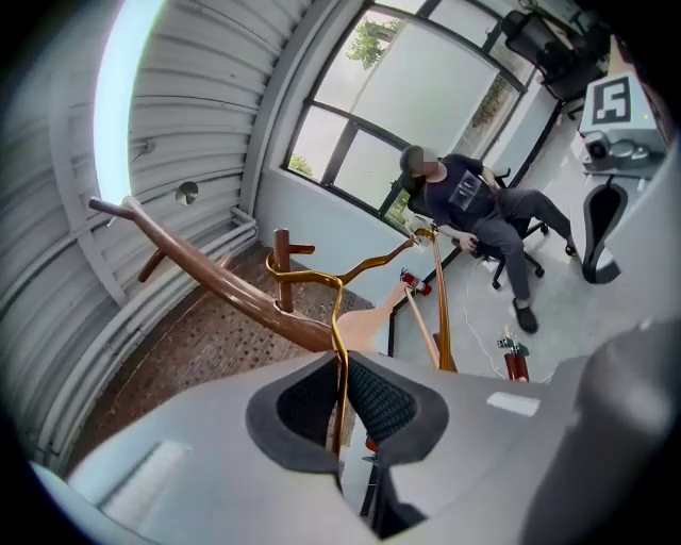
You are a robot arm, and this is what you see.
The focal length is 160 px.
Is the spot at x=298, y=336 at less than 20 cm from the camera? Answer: yes
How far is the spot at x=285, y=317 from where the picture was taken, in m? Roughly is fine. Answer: 0.16 m
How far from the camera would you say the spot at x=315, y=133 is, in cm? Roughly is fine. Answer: 164 cm
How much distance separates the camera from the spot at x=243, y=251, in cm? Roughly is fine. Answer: 212 cm
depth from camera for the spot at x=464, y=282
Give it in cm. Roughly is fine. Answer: 143 cm
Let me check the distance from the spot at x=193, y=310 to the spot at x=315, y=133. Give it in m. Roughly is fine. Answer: 2.48 m
